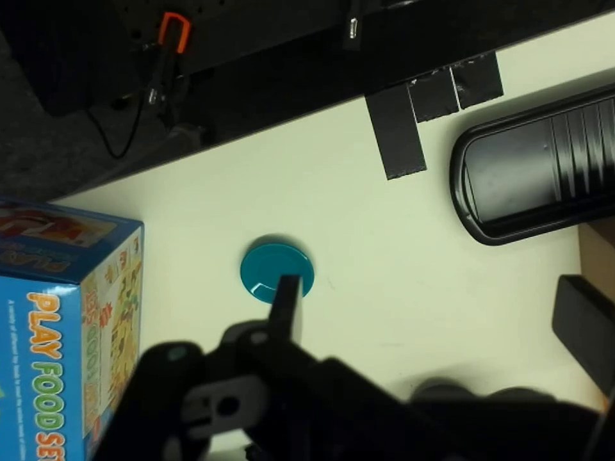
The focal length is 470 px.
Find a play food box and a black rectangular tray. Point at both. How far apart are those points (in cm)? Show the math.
Play food box: at (6, 358), depth ~ 51.6 cm
Black rectangular tray: at (513, 172), depth ~ 56.4 cm
Gap in the image plane ~ 61.2 cm
Depth gap = 56.4 - 51.6 = 4.8 cm
Straight-line distance = sqrt(gap in the image plane**2 + depth gap**2) = sqrt(61.2**2 + 4.8**2) = 61.4 cm
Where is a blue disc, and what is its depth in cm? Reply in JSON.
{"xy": [273, 266], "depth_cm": 62.5}
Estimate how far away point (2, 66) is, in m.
1.462
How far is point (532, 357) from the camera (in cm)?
67.9
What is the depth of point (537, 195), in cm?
57.4
